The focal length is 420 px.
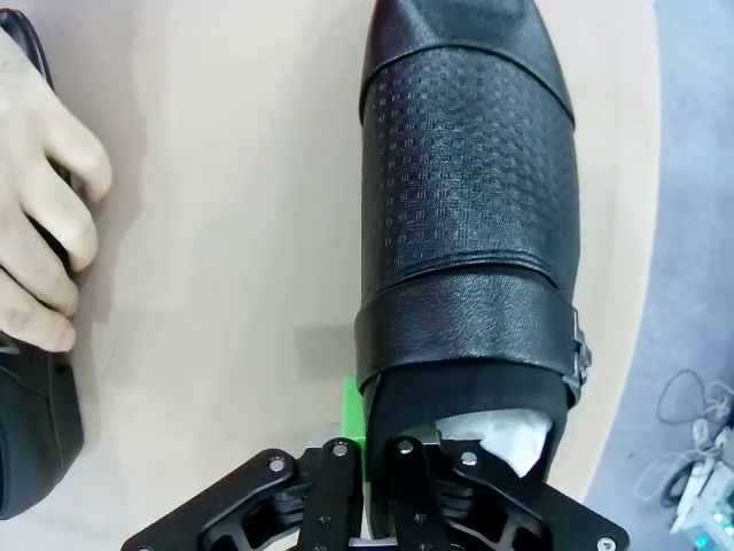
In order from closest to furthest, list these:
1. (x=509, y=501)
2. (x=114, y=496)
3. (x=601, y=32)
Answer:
(x=509, y=501) < (x=601, y=32) < (x=114, y=496)

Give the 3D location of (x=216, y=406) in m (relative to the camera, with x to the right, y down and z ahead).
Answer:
(-0.080, 0.067, 0.201)

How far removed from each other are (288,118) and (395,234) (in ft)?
0.29

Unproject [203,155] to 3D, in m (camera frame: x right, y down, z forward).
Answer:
(-0.074, -0.055, 0.169)

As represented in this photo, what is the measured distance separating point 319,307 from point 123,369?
117mm

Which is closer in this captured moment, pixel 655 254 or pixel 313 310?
pixel 313 310

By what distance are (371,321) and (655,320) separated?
143.7 cm

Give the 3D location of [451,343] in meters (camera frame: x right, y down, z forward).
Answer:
(0.019, 0.015, 0.097)

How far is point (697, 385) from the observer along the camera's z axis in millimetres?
1242

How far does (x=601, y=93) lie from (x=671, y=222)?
1273mm

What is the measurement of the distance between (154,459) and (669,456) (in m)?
1.90

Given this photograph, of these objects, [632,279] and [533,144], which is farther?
[632,279]

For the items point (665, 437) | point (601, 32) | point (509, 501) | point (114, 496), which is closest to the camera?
point (509, 501)

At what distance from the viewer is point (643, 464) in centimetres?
132.0

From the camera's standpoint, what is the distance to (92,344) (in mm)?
191

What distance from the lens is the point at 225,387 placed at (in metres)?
0.20

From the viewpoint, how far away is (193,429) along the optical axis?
0.20 m

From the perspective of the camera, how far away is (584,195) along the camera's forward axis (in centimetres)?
17.7

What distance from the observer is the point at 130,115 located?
0.16m

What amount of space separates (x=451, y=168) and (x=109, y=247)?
166 millimetres

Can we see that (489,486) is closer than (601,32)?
Yes

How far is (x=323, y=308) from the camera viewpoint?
0.19 meters

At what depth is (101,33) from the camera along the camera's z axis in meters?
0.15
